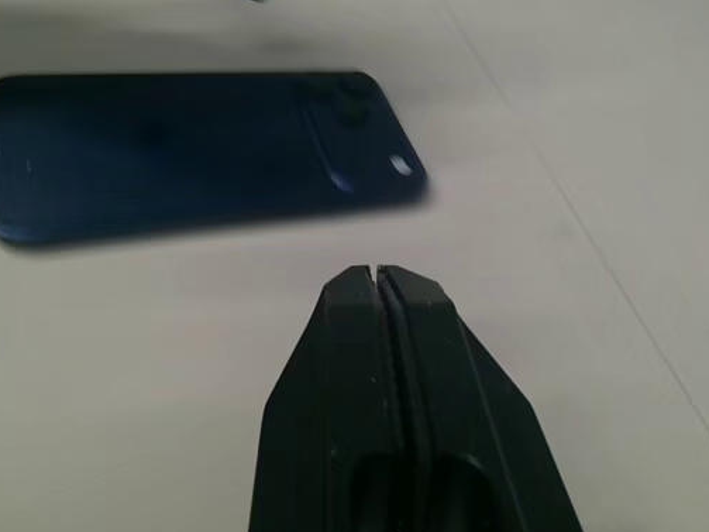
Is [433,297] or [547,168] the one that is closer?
[433,297]

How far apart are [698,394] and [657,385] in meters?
0.02

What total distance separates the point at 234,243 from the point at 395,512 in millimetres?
151

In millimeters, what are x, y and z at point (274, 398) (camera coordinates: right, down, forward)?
(-10, 16, 66)

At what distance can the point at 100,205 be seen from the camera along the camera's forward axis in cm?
18.8

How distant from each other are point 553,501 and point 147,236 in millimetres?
169

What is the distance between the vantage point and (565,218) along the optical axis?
263 mm

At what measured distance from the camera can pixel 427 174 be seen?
252 mm

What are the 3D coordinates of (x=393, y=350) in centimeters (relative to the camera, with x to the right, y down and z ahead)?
(0.5, 1.1, 7.2)

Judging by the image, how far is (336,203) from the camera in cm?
21.7

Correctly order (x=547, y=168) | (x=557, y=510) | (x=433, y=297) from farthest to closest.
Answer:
(x=547, y=168) > (x=433, y=297) > (x=557, y=510)

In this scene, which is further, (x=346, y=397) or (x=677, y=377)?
(x=677, y=377)

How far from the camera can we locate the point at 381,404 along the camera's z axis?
0.06 m

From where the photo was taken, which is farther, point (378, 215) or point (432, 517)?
point (378, 215)

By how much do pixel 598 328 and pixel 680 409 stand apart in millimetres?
41

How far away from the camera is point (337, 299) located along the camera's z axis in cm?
7.8

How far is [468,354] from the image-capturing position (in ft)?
0.23

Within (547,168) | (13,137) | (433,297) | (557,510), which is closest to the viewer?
(557,510)

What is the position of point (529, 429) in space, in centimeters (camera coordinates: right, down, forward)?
(2.0, 1.8, 6.4)

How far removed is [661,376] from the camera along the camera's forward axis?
0.23 m

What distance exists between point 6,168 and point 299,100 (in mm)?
118

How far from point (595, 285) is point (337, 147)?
125 mm

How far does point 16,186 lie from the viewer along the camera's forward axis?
0.18 m
